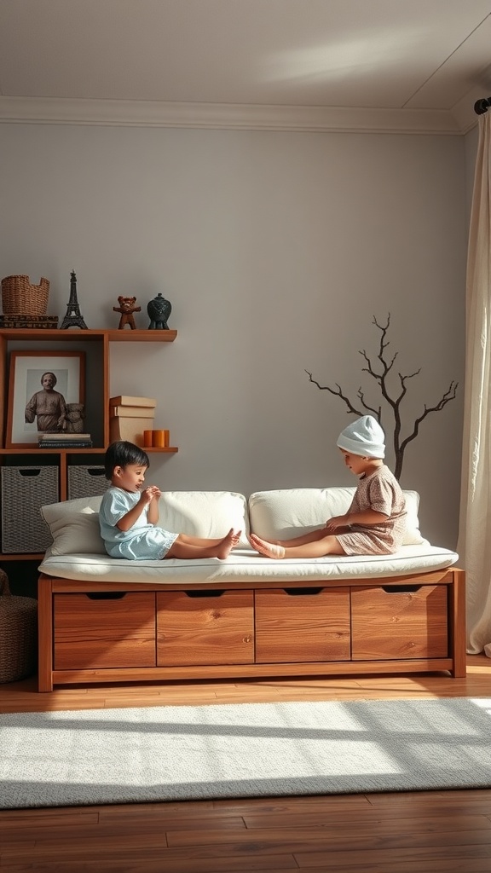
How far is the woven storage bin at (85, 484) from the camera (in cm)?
412.1
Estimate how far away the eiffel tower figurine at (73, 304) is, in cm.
418.4
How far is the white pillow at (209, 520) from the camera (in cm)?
376.6
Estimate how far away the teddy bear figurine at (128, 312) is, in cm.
424.2
